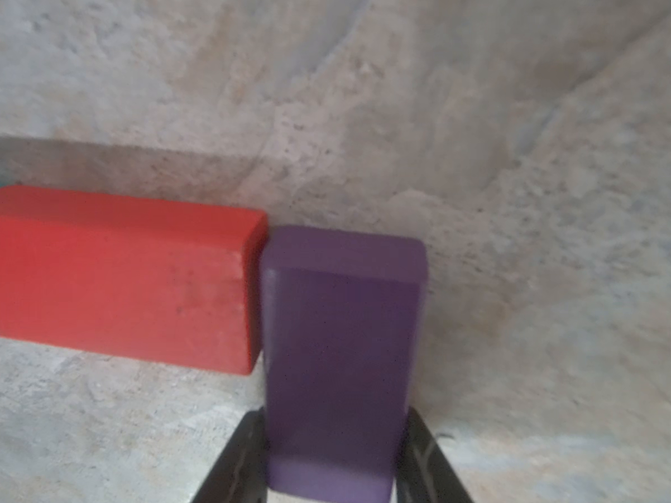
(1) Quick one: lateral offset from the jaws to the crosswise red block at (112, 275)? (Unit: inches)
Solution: Left: 1.7 in.
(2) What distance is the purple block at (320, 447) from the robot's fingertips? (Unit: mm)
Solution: Approximately 13 mm.
